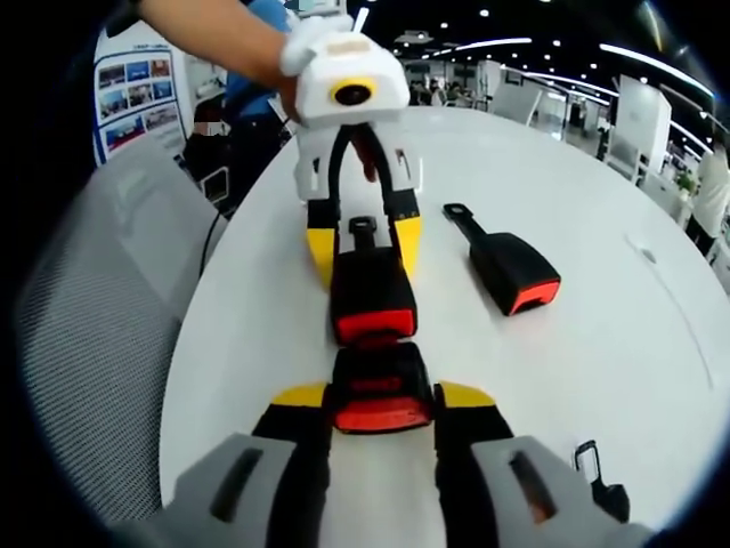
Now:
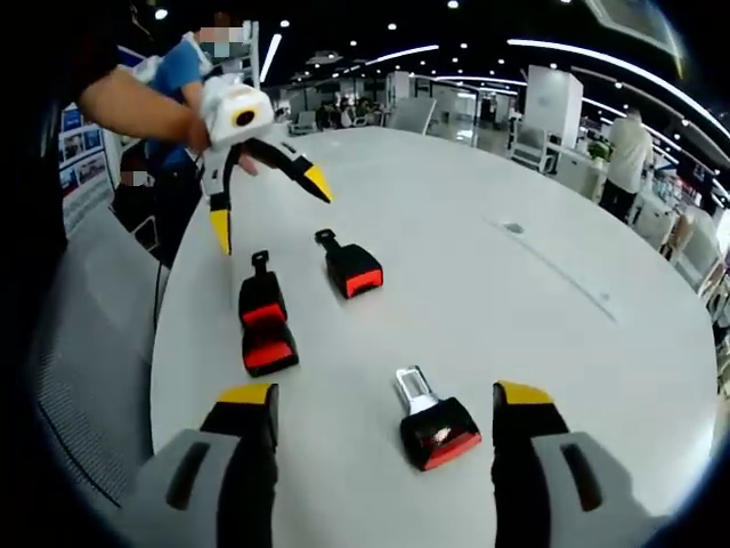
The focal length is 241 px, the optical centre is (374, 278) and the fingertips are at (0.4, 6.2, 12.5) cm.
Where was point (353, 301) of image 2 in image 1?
[512, 318]
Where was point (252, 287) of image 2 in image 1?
[358, 269]
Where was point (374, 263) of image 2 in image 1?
[551, 270]
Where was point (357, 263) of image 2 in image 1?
[526, 265]
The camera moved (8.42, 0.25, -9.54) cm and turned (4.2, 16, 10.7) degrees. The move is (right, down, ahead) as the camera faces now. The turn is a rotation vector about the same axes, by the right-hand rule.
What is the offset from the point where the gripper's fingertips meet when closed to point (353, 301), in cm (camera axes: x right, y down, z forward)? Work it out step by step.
In image 1: (512, 318)
Lens distortion: too large to triangulate
Depth: about 26.8 cm
Right of the camera = (x - centre x) * depth / focal length = (353 - 374) * 26.8 / 241 = -2.3 cm
Down from the camera = (y - centre y) * depth / focal length = (301 - 278) * 26.8 / 241 = 2.6 cm
Offset = (right, down, depth) - fingertips = (-2.3, 2.6, 26.8) - (0.4, 6.2, 12.5) = (-2.7, -3.6, 14.3) cm
Between the fingers? no
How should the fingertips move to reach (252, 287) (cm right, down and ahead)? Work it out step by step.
In image 1: (358, 269)
Lens distortion: too large to triangulate
Depth: about 24.8 cm
Right of the camera: about -13.9 cm
Down from the camera: about 0.9 cm
Offset = (right, down, depth) - fingertips = (-13.9, 0.9, 24.8) - (0.4, 6.2, 12.5) = (-14.3, -5.3, 12.3) cm
Between the fingers? no
